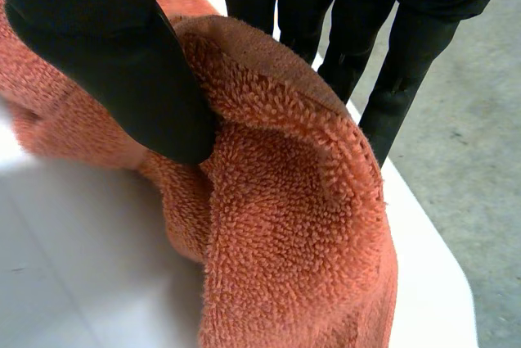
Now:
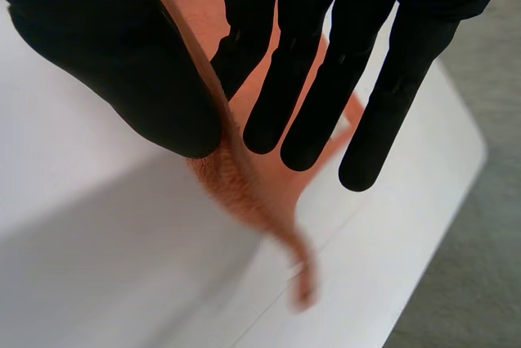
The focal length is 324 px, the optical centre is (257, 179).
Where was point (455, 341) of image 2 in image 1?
out of view
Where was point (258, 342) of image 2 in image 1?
out of view
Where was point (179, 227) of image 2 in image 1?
out of view
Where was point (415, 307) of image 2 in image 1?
out of view
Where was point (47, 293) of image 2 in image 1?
out of view
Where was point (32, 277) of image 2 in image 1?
out of view
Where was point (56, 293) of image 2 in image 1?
out of view
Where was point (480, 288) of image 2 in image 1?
out of view
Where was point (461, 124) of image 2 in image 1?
[448, 258]
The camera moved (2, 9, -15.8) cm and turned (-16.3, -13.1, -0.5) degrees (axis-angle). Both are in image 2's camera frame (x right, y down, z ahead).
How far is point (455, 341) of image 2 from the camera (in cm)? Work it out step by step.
Match in image 1: out of view, so can't triangulate
Depth ≈ 89.5 cm
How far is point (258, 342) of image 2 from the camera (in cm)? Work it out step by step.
Match in image 1: out of view, so can't triangulate
Depth ≈ 26.7 cm
